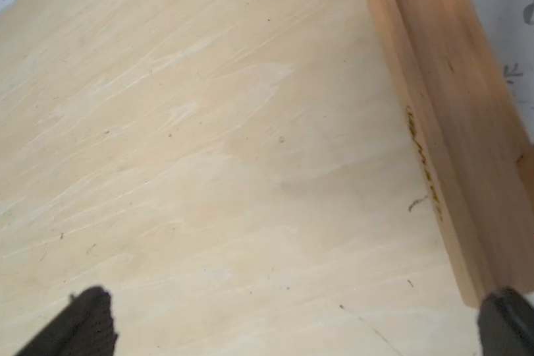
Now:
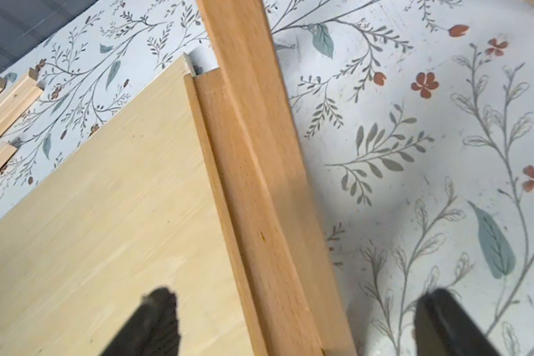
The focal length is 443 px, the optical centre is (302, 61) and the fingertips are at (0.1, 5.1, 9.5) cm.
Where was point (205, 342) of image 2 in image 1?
[323, 168]
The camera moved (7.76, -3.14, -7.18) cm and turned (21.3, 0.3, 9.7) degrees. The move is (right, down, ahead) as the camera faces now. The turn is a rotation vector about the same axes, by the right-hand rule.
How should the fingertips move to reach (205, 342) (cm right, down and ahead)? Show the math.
Same point in image 1: (323, 168)
Lens distortion: small
With the camera's turn undone = (323, 168) rotated by (-21.3, -0.3, -9.7) degrees = (361, 362)
Shift in x = 361 - 205 = 156 px
Pixels from centre = 361 - 302 = 59 px
Depth = (focal length × move right - pixels from centre × move ahead) / shift = (443 × 7.76 - 59 × (-7.18)) / 156 = (3437.68 - (-423.62)) / 156 = 3861.3 / 156 = 24.8 cm
Right of the camera ≈ -5.4 cm
Down from the camera ≈ 14.7 cm
From the fingertips = (right, down, depth) - fingertips = (-5.4, 14.7, 24.8) - (0.1, 5.1, 9.5) = (-5.5, 9.6, 15.3) cm
Would closing now pinch that exact spot? no
